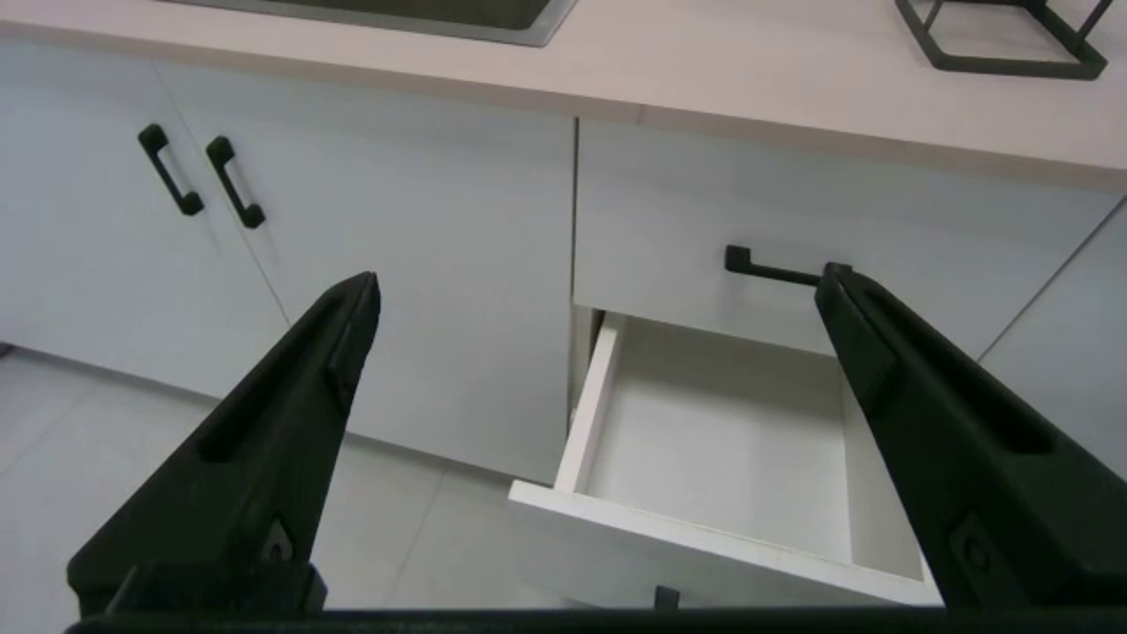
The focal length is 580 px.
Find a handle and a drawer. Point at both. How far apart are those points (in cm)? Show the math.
Handle: pixel (220, 152), depth ≈ 55.7 cm
Drawer: pixel (964, 240), depth ≈ 43.9 cm
Offset across the image ≈ 64.6 cm
Depth offset = 55.7 − 43.9 = 11.8 cm
Distance = √(offset across the image² + depth offset²) = √(64.6² + 11.8²) = 65.7 cm
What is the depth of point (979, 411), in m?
0.089
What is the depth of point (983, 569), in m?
0.081
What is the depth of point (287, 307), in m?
0.743
